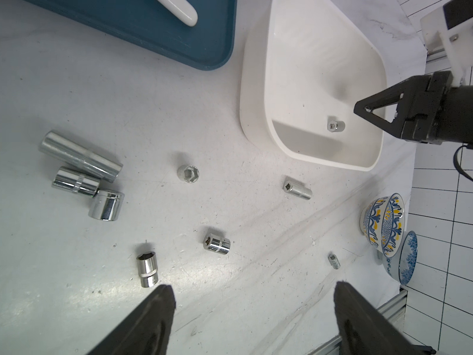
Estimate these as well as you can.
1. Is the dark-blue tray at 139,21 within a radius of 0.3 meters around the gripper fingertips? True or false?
true
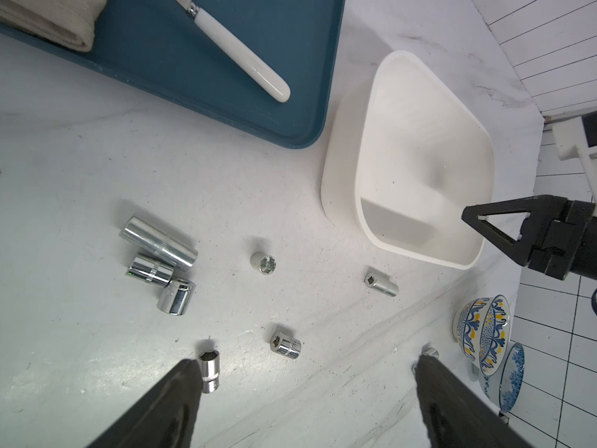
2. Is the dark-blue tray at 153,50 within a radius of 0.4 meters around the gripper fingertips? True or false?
true
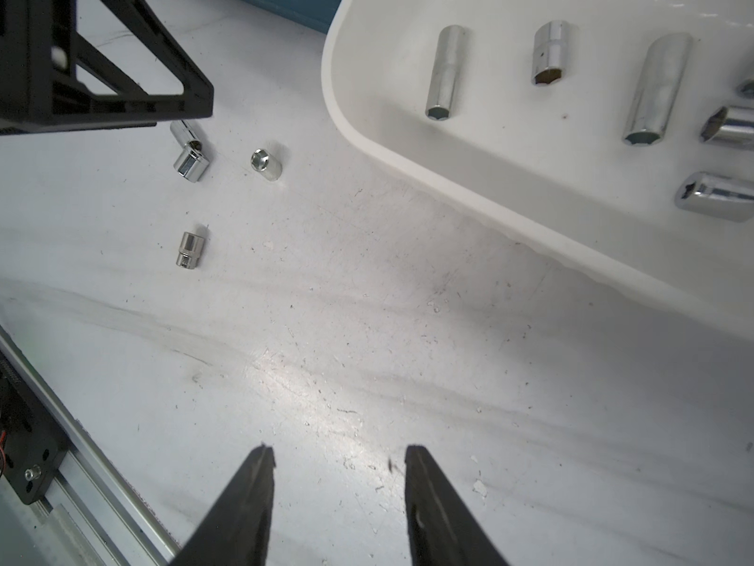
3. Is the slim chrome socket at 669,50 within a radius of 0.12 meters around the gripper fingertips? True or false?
false
